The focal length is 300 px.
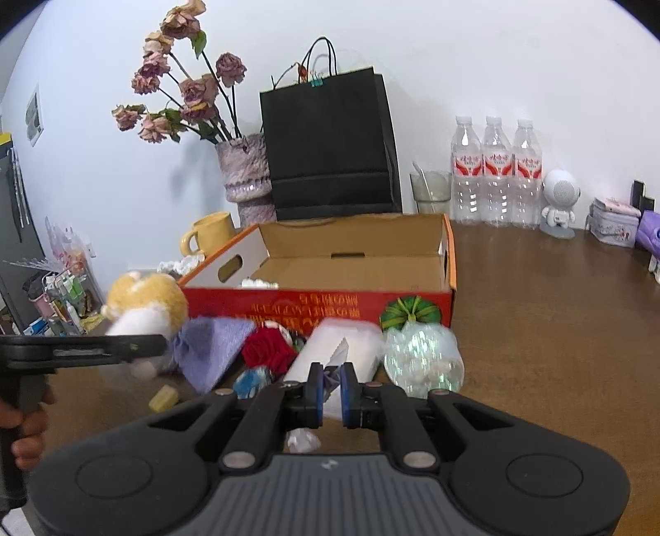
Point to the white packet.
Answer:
[342, 351]

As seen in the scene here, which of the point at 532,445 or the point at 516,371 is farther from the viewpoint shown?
the point at 516,371

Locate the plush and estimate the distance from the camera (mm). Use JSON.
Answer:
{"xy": [144, 305], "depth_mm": 242}

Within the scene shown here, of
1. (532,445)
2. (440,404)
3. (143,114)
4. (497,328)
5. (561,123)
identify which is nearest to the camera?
(532,445)

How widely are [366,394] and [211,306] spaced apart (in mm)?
303

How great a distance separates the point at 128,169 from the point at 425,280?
3.689 feet

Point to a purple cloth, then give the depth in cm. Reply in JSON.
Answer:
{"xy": [210, 351], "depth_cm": 30.1}

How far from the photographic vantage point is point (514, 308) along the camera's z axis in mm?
330

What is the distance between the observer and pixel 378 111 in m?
0.46

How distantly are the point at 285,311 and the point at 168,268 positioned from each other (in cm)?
42.1

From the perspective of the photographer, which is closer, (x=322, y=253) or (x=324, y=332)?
(x=324, y=332)

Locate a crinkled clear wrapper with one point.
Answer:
[422,359]

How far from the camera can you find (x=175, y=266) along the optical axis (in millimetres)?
601

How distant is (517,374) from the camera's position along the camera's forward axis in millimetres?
246

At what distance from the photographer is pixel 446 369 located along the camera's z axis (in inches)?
8.63

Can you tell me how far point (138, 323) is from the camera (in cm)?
22.7

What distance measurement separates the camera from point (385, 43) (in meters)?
0.47

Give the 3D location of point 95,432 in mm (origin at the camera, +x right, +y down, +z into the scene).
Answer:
(-271, 154, 250)

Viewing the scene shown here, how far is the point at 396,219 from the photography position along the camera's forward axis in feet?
1.51

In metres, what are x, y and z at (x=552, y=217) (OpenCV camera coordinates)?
(0.451, -0.166, 0.490)

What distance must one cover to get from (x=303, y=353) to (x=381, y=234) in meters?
0.28
